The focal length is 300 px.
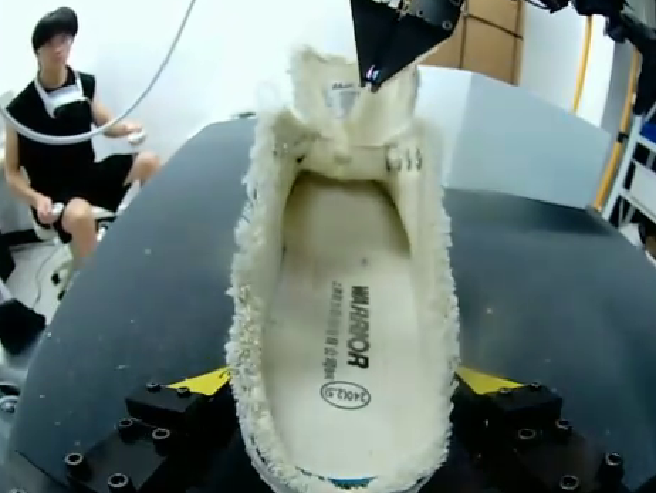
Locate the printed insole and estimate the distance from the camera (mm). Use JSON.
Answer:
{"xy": [347, 340], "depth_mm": 116}

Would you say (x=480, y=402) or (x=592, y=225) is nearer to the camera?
(x=480, y=402)

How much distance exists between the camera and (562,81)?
0.96 meters

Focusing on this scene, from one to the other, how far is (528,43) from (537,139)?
1501 mm

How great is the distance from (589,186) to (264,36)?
1.42 m

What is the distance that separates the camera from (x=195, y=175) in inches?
12.67

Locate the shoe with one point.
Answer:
(340,232)

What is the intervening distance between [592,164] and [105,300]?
59.1 centimetres

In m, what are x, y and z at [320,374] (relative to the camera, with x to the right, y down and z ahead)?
(-0.003, 0.046, 0.101)

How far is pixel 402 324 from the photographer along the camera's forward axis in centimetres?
12.0

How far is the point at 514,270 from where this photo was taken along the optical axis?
205 mm

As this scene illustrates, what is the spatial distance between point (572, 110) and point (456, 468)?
5.143 ft

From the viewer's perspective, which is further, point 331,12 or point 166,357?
point 331,12

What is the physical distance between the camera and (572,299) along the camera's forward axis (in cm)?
17.9

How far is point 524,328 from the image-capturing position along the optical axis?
154 mm

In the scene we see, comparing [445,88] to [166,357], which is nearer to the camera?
[166,357]

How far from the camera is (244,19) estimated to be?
110.1 centimetres

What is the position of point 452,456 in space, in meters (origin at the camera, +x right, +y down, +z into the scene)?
(0.050, 0.087, 0.094)

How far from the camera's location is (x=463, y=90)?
0.27 metres
